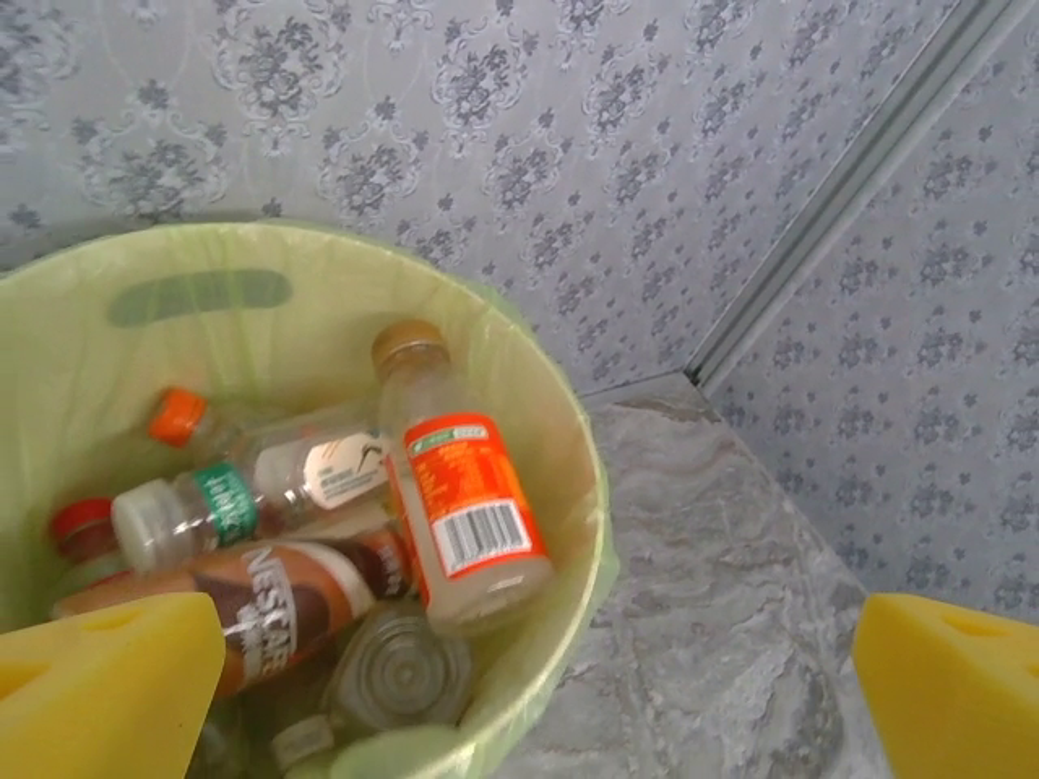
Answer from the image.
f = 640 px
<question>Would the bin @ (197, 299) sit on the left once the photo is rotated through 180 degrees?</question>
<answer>no</answer>
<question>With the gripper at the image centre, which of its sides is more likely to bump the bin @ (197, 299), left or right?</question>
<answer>left</answer>
